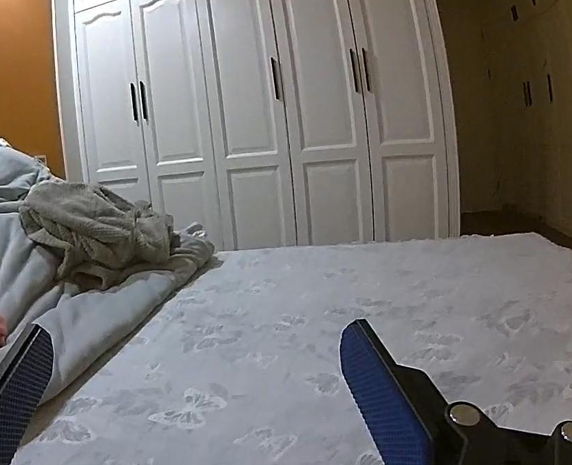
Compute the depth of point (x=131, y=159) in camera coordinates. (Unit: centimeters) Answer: Somewhere near 235.2 centimeters.
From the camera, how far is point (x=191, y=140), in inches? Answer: The camera is 89.5 inches from point (x=191, y=140).
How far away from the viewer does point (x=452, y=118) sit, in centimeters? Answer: Around 203.3 centimeters.
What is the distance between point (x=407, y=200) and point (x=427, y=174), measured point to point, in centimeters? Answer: ~16.9 centimeters
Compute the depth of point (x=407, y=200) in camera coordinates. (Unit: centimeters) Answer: Around 215.7 centimeters.
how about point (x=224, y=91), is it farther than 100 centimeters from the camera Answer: Yes.
